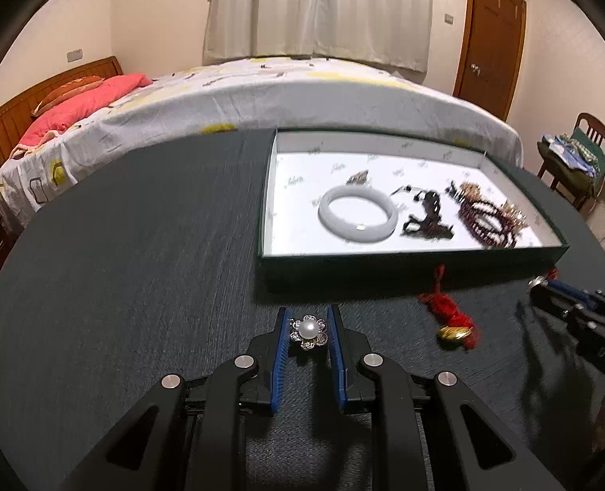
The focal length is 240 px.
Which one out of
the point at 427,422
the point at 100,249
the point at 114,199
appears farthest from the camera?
the point at 114,199

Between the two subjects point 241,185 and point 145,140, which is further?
point 145,140

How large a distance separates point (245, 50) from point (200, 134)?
4.775 feet

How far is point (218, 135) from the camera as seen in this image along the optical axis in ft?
1.335

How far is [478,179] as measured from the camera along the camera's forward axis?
0.917 feet

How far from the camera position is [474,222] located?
7.74 inches

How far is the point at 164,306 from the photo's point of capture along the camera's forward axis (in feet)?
0.472

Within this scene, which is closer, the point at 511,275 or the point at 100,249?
the point at 511,275

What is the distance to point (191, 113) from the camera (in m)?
0.420

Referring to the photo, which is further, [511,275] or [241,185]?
[241,185]

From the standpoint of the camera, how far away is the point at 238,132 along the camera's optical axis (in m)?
0.417

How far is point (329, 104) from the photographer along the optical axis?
0.430 m

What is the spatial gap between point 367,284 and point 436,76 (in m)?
2.210

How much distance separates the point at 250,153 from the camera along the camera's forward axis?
32.1 centimetres

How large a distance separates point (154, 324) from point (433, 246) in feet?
0.721

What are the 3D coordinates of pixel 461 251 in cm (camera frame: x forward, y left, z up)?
(13.2, -10.2, -0.3)

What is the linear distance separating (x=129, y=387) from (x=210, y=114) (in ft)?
1.604

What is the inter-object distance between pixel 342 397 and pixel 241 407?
0.031 meters

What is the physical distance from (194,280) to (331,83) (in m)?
0.453

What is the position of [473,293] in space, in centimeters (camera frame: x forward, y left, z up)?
(15.1, -13.2, -3.6)

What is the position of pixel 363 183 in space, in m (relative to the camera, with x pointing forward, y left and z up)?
(0.245, -0.064, 0.066)

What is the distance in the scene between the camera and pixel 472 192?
0.792 feet

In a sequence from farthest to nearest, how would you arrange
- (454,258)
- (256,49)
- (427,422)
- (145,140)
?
1. (256,49)
2. (145,140)
3. (454,258)
4. (427,422)
